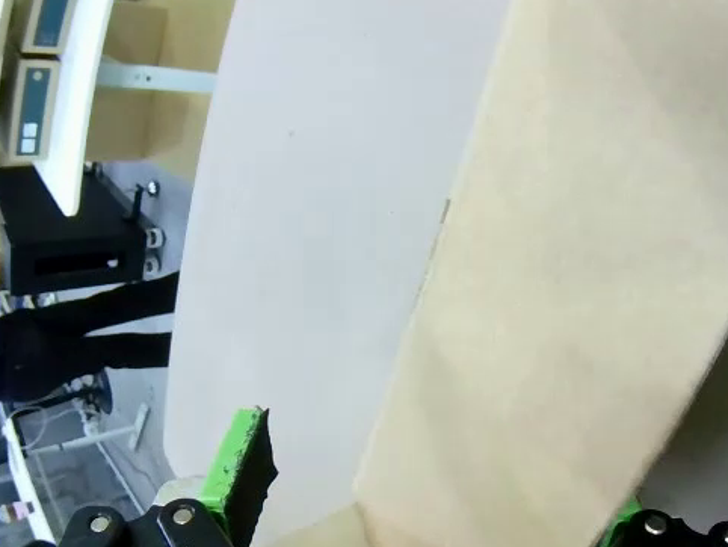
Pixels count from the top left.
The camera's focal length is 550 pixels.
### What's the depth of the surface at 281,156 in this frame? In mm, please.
430

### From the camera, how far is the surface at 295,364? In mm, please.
441

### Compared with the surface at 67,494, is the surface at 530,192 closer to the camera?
yes

